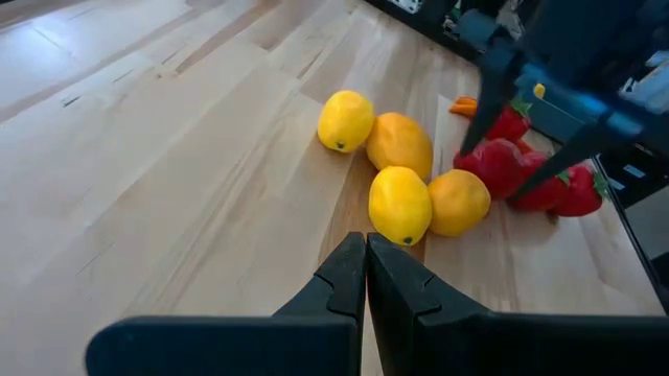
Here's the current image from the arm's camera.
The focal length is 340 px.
How far into the scene is the surface at (211, 275), counting from the camera, in cm?
21 centimetres

Does the surface at (367, 162) lie farther from the camera than the surface at (237, 222)? (yes/no)
yes

How far is the surface at (367, 162) away from the surface at (207, 257), in cm?
18 centimetres

How far is the surface at (237, 222) from the surface at (550, 27), in cm?
23 centimetres

Depth reading at the surface at (207, 257), in cm?
21 centimetres

how far the surface at (286, 243) from the surface at (215, 240)
(Unit: cm)
5 centimetres

